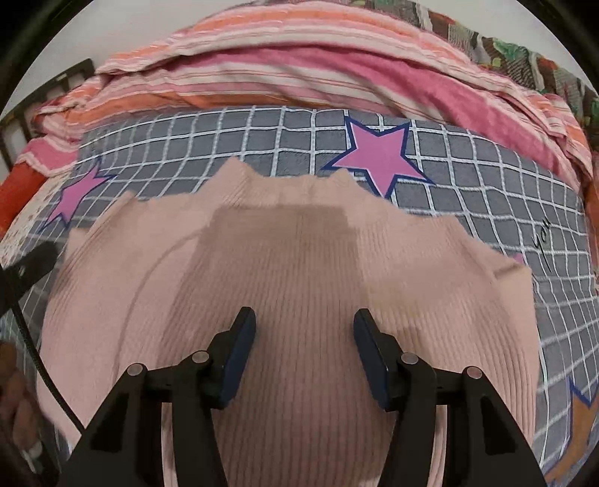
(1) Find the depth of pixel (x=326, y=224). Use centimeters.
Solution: Pixel (x=326, y=224) sits about 18 cm away.
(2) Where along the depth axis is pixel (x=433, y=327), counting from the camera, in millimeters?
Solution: 111 mm from the camera.
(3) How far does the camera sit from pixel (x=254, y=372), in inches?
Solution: Pixel (x=254, y=372) sits about 4 in away.
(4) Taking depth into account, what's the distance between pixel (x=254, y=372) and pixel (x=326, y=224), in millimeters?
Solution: The distance is about 118 mm.
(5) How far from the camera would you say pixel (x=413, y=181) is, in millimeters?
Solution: It's about 224 mm away.
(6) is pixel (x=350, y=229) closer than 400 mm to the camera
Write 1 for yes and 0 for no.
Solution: 1
